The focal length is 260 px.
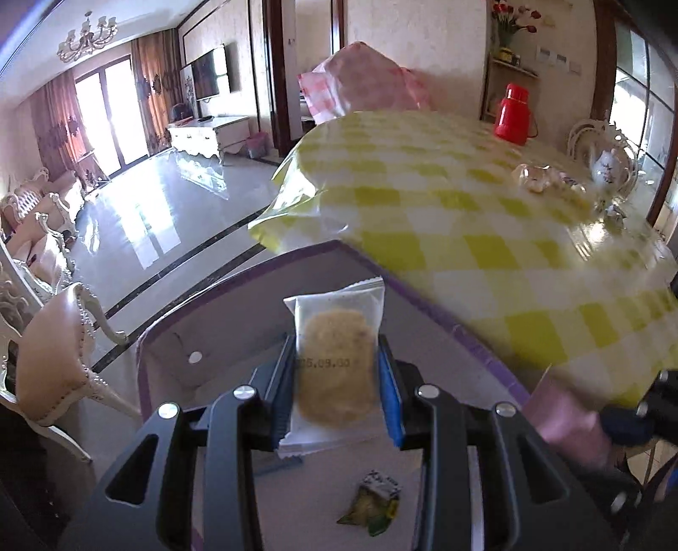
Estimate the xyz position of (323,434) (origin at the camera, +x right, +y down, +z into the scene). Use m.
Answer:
(-0.007, 0.069, 0.102)

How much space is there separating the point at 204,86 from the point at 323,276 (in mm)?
4321

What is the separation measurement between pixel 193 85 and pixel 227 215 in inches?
127.07

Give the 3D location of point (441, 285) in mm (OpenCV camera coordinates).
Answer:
(92, 6, 222)

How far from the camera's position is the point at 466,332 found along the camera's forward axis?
19.6 centimetres

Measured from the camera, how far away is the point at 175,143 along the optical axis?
3.272 meters

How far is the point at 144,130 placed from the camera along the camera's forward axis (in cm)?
320.7

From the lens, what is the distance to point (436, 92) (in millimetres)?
1247

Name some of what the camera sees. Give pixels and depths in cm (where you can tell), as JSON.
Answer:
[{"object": "purple-edged box", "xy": [178, 339], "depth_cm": 22.8}, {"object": "clear-wrapped biscuit", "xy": [335, 360]}]

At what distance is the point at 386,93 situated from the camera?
1.151m

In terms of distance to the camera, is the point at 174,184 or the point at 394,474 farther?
the point at 174,184

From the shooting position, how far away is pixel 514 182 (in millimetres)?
418

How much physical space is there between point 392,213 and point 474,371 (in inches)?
7.89

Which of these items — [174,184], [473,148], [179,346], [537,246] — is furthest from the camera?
[174,184]

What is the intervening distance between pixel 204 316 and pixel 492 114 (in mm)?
1762

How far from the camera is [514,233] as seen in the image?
0.926 ft

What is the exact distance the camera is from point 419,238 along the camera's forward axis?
0.878 ft

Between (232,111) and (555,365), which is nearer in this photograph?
(555,365)
